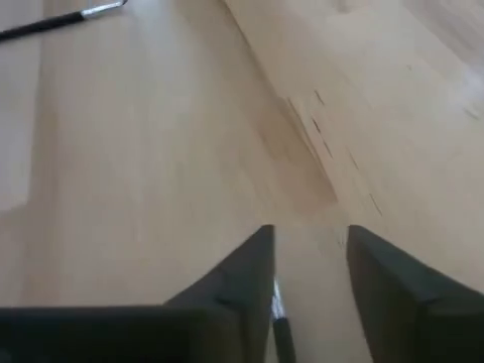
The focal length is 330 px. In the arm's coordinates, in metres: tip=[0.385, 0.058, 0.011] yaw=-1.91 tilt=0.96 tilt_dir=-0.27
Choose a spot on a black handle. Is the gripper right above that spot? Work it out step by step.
Black handle: at (74, 18)
Spot straight below the gripper: (314, 268)
Offset right in the image ≈ -0.175 m
Offset up in the image ≈ 0.199 m
Image right, in the arm's axes = (cos(yaw), sin(yaw)) = (cos(-1.91), sin(-1.91)) = (-0.333, -0.943)
Image up, in the arm's axes = (-sin(yaw), cos(yaw)) = (0.943, -0.333)
Move = offset right × image right + offset up × image up = -0.175 × (-0.333, -0.943) + 0.199 × (0.943, -0.333) = (0.246, 0.099) m
Target = tip + move = (0.385, 0.058) + (0.246, 0.099) = (0.631, 0.157) m
Length of the move = √(0.246² + 0.099²) = 0.265 m
Lined up (within 0.02 m)? 0.265 ≥ 0.02, so no
